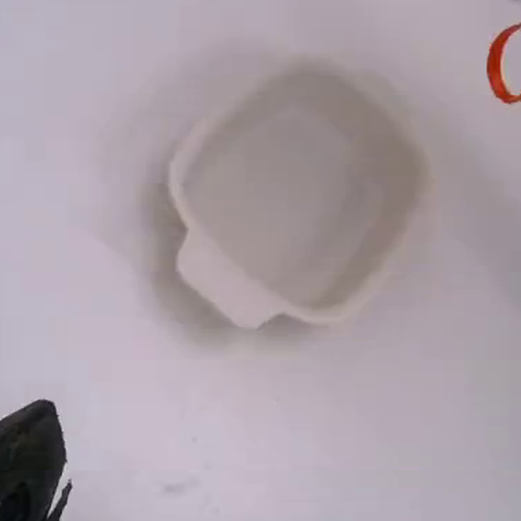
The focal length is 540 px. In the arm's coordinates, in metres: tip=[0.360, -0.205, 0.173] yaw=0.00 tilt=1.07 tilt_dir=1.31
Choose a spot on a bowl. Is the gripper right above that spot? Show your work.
Bowl: at (298, 192)
Spot straight below the gripper: (136, 511)
Error right in the image: about 0.075 m
Error up in the image: about 0.203 m
Image right, in the arm's axes = (cos(yaw), sin(yaw)) = (cos(0.00), sin(0.00)) = (1.000, 0.000)
Image up, in the arm's axes = (-sin(yaw), cos(yaw)) = (0.000, 1.000)
Move = error right * image right + error up * image up = 0.075 * (1.000, 0.000) + 0.203 * (0.000, 1.000) = (0.075, 0.203) m
Target = tip + move = (0.360, -0.205) + (0.075, 0.203) = (0.435, -0.002) m
Distance to move = sqrt(0.075^2 + 0.203^2) = 0.216 m
Lined up (within 0.02 m)? 0.216 >= 0.02, so no
